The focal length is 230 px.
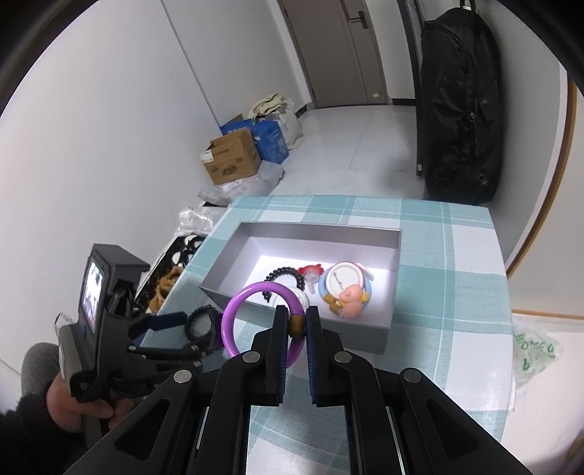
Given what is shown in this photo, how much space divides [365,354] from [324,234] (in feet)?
0.409

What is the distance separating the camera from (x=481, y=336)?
15.0 cm

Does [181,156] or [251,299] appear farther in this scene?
[181,156]

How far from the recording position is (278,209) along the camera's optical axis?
36.4cm

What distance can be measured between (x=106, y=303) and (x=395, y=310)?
244 millimetres

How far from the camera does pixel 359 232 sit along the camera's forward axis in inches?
8.23

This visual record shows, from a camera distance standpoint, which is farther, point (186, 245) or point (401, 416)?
point (186, 245)

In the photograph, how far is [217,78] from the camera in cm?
105.0

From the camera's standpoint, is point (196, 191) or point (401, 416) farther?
point (196, 191)

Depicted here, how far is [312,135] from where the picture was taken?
1606mm

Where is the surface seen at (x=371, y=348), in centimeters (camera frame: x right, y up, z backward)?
(6.3, -8.0, -17.2)

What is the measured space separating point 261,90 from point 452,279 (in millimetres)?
1896

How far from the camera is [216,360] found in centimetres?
21.5

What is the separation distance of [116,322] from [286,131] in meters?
1.549

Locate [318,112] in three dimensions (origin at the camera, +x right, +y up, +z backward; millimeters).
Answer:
(223, 1484, -2036)

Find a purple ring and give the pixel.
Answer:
(256, 311)

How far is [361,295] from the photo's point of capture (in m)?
0.200

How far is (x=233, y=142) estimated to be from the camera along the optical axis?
0.992 meters

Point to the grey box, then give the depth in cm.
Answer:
(318, 234), 23.2 cm
